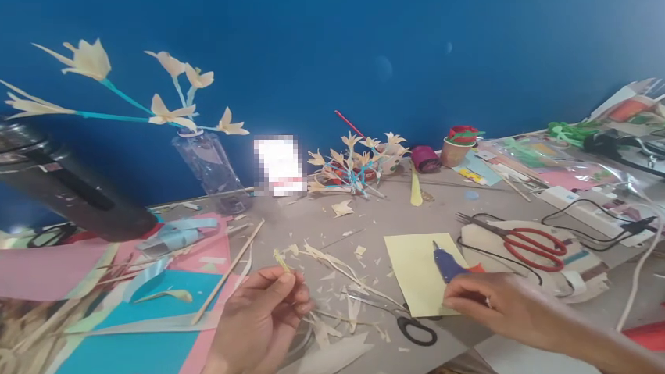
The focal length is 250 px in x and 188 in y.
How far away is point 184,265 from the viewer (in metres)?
0.404

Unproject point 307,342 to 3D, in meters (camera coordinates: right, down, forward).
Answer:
(-0.030, 0.261, 0.303)

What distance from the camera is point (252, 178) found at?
1.564 ft

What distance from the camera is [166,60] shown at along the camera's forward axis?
30.6cm

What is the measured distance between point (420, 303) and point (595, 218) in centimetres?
44.7

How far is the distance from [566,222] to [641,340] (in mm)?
647

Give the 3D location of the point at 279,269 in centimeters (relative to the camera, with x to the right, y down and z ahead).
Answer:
(-5.8, 12.4, 27.7)

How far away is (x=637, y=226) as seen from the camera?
39.7cm

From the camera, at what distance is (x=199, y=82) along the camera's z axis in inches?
11.14

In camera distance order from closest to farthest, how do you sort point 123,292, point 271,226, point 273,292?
point 273,292 → point 123,292 → point 271,226

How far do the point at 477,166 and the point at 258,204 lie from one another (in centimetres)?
57.2

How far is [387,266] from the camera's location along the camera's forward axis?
15.50 inches

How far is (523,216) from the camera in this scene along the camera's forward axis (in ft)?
1.586

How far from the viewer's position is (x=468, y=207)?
0.510 meters

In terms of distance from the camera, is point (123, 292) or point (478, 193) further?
point (478, 193)

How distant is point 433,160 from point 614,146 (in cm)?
59.1

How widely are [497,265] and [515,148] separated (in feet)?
1.792

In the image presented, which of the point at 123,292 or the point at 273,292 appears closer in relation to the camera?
the point at 273,292

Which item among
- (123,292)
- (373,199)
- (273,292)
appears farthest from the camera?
(373,199)

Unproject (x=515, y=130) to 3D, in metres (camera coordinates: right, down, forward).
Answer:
(0.615, -0.249, 0.784)

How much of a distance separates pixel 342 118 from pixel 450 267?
16.17 inches

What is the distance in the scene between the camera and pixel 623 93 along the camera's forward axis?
731 mm

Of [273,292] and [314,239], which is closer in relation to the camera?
[273,292]
